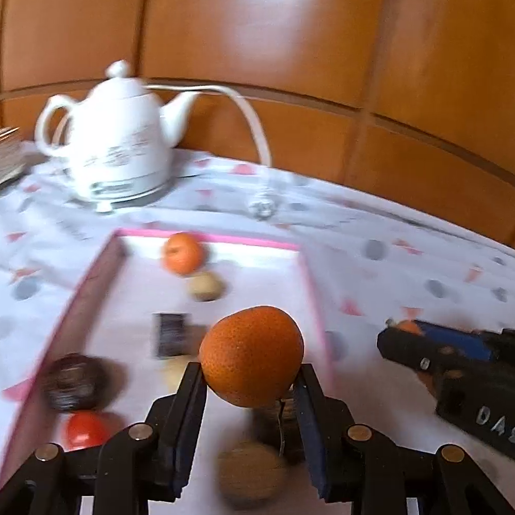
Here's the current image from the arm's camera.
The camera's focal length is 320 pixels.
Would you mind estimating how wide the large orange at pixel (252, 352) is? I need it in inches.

It's about 1.5 in across.

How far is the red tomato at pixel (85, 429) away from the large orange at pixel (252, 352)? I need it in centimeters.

Roughly 11.6 cm.

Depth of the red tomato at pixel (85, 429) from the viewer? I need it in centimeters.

Roughly 14.7 cm.

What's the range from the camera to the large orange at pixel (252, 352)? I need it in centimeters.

Roughly 10.4 cm.

